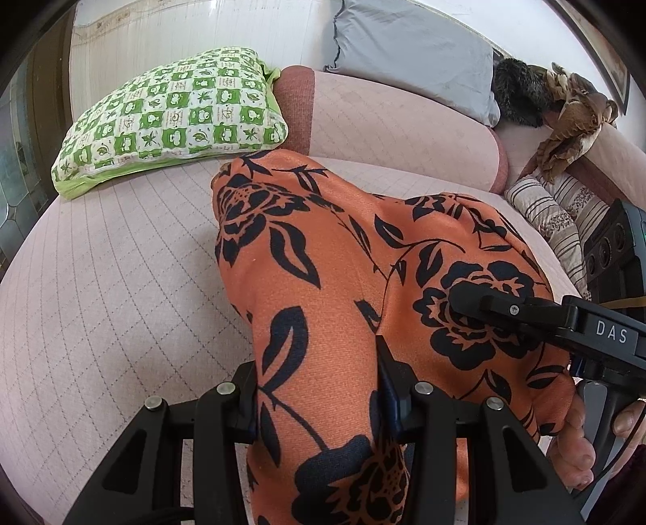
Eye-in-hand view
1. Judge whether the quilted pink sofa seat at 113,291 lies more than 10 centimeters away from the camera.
yes
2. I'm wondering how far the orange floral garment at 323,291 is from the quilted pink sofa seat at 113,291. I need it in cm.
25.5
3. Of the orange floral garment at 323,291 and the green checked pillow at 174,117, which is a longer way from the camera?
green checked pillow
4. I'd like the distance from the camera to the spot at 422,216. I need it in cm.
16.5
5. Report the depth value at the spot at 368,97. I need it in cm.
49.8
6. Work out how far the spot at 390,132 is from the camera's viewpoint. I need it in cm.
53.5
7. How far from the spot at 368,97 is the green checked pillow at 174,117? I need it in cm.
45.6
